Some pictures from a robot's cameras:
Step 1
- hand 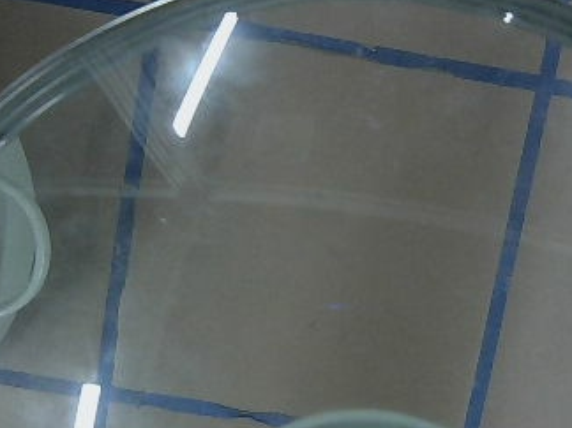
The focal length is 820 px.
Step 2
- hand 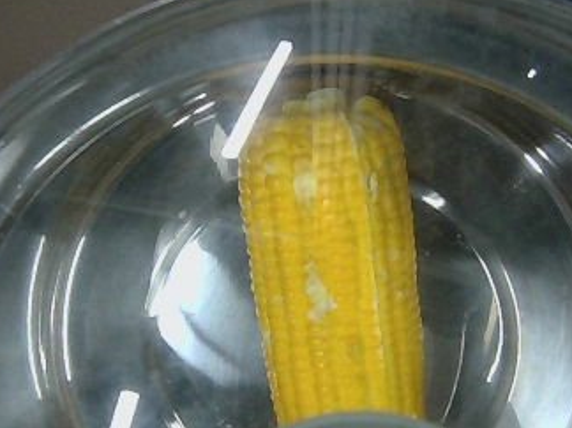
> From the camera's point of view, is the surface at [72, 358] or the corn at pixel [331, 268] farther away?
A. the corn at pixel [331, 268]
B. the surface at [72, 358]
B
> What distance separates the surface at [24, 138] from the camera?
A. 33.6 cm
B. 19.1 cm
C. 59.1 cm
B
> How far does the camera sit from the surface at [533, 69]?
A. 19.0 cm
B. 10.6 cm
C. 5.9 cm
A
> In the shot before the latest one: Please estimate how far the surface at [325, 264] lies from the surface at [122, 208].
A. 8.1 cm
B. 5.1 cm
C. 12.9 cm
C
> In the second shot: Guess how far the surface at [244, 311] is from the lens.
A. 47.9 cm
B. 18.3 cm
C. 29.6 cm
C
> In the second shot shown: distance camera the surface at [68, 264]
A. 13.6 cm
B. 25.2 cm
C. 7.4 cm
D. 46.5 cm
B
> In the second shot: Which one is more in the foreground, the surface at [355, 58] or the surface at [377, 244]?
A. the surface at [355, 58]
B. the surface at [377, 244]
A
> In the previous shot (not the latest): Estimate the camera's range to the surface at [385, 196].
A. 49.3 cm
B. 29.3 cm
A
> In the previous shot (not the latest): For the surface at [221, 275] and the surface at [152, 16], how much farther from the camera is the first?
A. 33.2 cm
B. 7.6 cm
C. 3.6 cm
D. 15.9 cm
A
